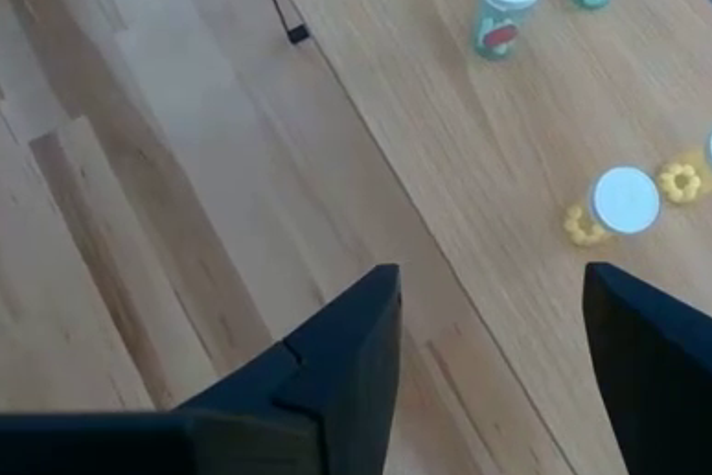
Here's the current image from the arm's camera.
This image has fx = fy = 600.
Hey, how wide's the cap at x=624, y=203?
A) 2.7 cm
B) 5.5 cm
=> A)
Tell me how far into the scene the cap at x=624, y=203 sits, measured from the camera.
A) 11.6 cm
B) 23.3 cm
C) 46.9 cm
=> B)
